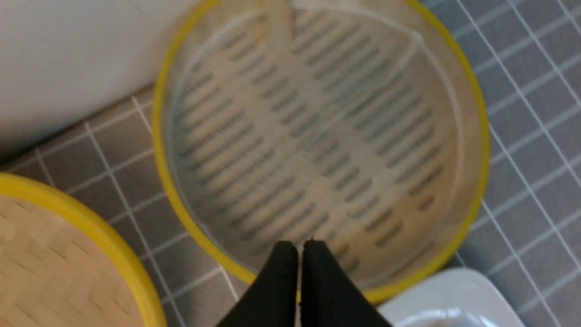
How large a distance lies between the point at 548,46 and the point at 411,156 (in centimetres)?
22.0

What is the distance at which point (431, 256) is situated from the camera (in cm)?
30.6

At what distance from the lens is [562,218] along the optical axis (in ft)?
1.275

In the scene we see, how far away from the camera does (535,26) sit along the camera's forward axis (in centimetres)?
43.8

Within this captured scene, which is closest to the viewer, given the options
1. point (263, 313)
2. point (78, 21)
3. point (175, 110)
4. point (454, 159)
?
point (263, 313)

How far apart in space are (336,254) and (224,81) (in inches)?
6.67

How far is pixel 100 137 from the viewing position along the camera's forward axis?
36.9cm

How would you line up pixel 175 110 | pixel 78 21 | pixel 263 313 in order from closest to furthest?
pixel 263 313 < pixel 78 21 < pixel 175 110

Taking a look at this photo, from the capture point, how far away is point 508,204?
1.267ft

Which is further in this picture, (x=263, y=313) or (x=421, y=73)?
(x=421, y=73)

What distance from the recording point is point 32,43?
0.891 feet

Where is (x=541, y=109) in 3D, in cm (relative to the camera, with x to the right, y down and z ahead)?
(25.1, -6.0, 41.5)

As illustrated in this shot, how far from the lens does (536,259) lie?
37.6 centimetres

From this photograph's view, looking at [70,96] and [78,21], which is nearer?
[78,21]

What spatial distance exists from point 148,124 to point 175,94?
2.71 inches

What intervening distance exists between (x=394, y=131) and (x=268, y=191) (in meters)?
0.123

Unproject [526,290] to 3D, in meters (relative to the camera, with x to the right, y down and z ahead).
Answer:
(0.209, 0.109, 0.367)

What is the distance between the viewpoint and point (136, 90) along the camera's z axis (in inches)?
14.87

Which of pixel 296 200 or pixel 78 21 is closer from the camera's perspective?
pixel 78 21

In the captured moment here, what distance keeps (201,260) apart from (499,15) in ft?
1.287

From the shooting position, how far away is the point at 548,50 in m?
0.433

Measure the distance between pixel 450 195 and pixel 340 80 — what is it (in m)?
0.137

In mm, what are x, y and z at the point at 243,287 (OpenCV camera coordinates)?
(-41, 101, 350)
